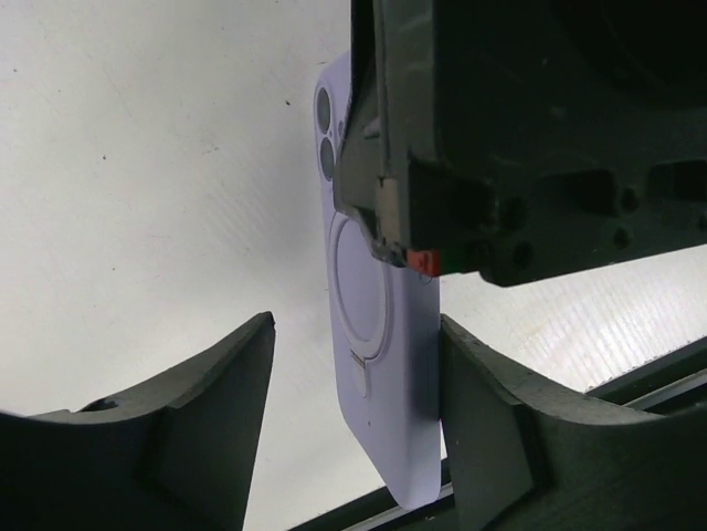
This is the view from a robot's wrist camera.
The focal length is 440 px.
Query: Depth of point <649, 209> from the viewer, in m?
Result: Somewhere near 0.063m.
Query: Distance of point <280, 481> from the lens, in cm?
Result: 29.0cm or so.
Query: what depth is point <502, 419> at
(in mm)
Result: Approximately 76mm.
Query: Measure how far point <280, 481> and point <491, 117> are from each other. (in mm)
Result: About 299mm, straight-line.
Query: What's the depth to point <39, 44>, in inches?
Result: Roughly 7.8in.
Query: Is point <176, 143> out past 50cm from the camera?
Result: No.
